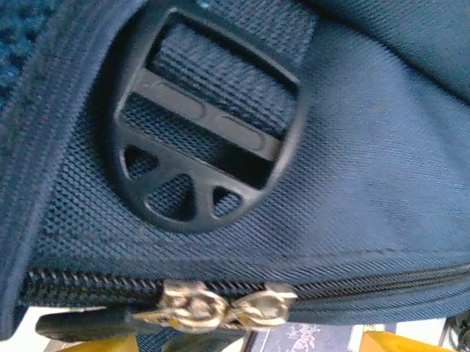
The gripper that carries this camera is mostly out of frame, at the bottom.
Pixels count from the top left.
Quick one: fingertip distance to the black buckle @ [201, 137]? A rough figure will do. From the end effector fingertips to the black buckle @ [201, 137] it is 2in.
